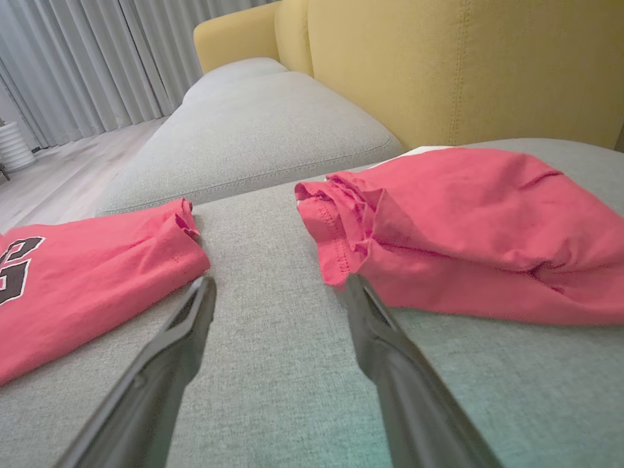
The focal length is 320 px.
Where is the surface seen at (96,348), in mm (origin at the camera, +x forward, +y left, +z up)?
(168, 125, -66)

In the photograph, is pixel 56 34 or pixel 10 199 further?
pixel 56 34

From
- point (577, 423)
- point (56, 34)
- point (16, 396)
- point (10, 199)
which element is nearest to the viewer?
point (577, 423)

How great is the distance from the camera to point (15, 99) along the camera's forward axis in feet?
9.473

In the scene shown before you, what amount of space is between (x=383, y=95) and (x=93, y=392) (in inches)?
26.23

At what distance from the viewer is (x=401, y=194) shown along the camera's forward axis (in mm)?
206

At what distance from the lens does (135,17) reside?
2.846 meters

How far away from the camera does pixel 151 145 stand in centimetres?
69.7

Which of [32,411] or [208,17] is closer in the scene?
[32,411]

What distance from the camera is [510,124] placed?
0.488 metres

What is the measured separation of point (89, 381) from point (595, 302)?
0.244 meters

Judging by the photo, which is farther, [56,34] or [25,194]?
[56,34]

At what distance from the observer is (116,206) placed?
1.634ft

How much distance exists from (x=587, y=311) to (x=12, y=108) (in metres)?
4.272

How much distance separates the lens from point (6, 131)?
237.3cm

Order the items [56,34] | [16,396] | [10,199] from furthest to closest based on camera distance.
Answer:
[56,34]
[10,199]
[16,396]

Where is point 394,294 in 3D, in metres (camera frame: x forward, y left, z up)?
(0.159, -0.040, -0.030)

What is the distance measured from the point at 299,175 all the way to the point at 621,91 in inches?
18.56

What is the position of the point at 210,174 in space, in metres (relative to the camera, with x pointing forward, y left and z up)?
(0.513, 0.164, 0.097)

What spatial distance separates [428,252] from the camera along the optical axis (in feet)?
0.520

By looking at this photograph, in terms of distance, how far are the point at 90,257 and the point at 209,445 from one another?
18.9 cm

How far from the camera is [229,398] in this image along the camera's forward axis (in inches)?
5.38

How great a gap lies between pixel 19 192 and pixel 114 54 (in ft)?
5.715
